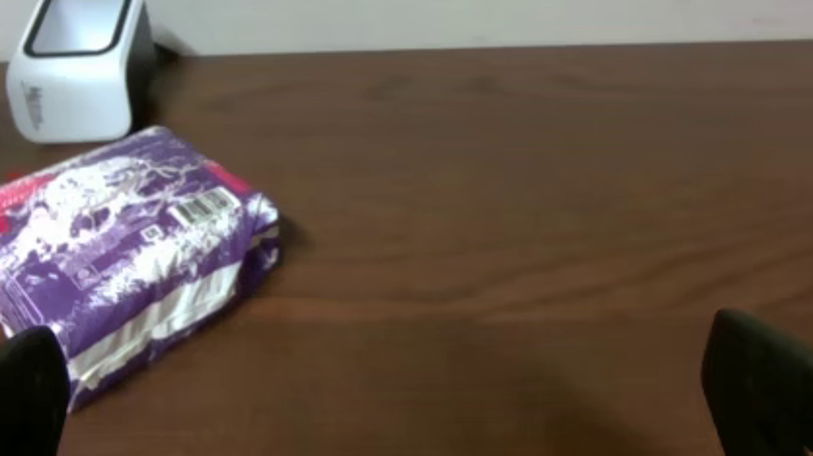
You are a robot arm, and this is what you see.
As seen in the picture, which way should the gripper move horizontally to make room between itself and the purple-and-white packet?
right

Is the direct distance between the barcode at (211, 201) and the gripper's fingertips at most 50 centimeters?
yes

